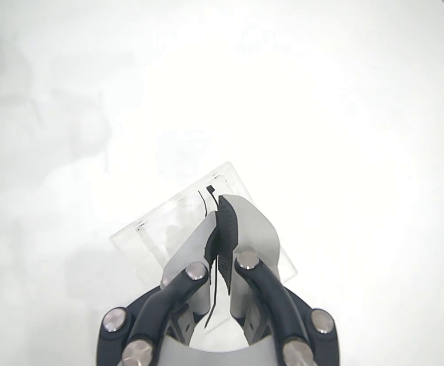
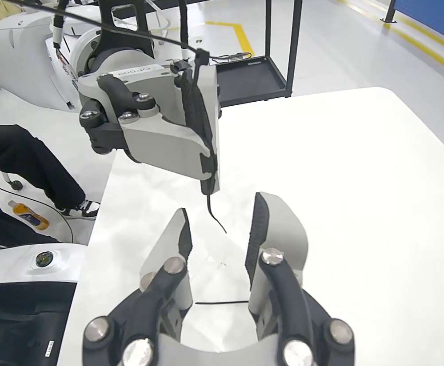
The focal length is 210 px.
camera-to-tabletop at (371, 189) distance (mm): 298
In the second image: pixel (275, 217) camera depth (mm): 94
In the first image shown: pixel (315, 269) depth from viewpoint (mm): 189
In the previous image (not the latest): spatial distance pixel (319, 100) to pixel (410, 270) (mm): 192
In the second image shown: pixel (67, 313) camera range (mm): 597
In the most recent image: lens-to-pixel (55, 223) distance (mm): 1117
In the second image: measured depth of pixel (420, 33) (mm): 1897
